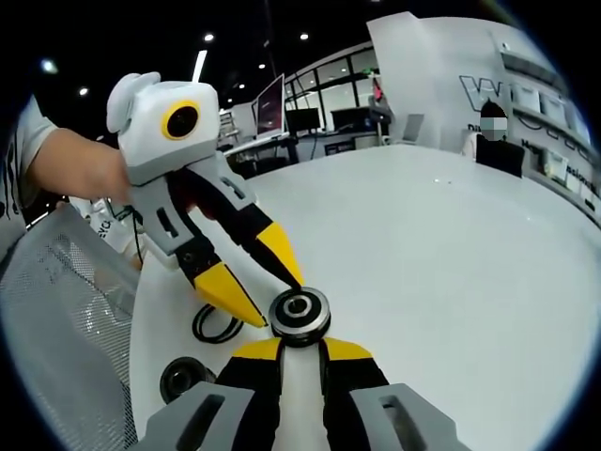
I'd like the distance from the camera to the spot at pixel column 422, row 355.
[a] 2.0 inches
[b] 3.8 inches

[b] 3.8 inches

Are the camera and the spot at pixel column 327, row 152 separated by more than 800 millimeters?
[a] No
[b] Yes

[b] Yes

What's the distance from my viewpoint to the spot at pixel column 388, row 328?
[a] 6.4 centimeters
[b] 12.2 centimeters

[b] 12.2 centimeters

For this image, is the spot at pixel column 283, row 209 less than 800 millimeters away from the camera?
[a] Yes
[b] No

[a] Yes

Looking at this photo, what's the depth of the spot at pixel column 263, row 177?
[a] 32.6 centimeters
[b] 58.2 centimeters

[b] 58.2 centimeters

